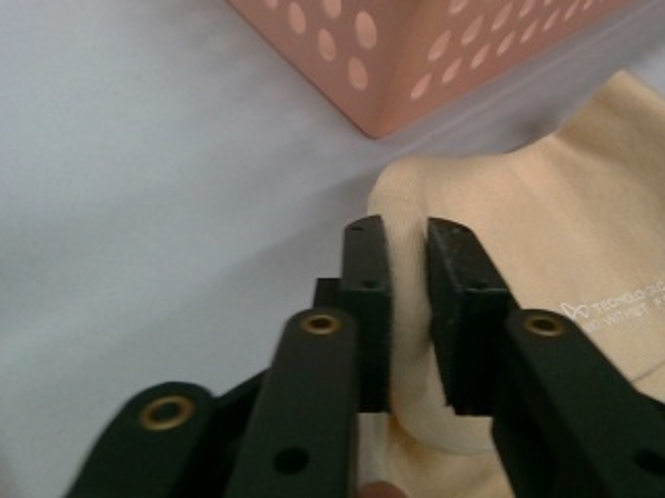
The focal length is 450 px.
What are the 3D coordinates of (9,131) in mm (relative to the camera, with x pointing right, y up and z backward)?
(-95, 35, -137)

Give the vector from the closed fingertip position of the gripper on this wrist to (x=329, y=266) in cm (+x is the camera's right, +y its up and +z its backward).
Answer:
(-1.8, 0.1, -2.0)

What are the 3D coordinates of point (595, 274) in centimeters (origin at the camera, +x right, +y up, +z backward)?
(7.7, -0.8, -12.6)

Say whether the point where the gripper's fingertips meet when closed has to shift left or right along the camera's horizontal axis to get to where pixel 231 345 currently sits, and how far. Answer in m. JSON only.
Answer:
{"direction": "left", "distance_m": 0.042}

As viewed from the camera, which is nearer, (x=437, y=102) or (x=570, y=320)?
(x=570, y=320)

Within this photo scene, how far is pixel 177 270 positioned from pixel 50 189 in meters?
0.044

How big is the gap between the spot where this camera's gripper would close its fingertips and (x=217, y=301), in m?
0.049

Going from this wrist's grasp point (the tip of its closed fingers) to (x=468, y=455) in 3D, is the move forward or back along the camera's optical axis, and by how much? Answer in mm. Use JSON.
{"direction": "back", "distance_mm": 20}

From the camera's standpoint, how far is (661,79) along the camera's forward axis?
0.693 ft

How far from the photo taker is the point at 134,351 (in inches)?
4.39

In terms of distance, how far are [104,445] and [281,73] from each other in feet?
0.477

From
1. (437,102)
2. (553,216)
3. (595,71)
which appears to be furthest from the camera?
(595,71)

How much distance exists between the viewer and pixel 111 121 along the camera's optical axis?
145 millimetres

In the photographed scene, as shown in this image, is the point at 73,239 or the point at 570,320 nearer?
the point at 570,320

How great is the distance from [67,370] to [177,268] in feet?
0.113

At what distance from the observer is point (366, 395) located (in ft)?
0.255

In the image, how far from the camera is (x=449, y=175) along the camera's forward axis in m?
0.138

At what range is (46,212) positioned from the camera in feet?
0.414

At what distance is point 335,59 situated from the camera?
0.145 meters

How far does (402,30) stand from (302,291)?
75 millimetres

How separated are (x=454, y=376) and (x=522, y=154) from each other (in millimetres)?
107

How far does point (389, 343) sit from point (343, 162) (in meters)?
0.087

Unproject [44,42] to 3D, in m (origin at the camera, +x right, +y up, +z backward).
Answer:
(-0.098, 0.071, -0.158)

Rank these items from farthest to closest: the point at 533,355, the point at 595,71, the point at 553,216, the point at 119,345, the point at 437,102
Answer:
the point at 595,71, the point at 437,102, the point at 553,216, the point at 119,345, the point at 533,355

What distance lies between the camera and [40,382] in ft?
0.345

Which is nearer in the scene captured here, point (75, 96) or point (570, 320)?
point (570, 320)

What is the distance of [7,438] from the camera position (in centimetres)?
9.9
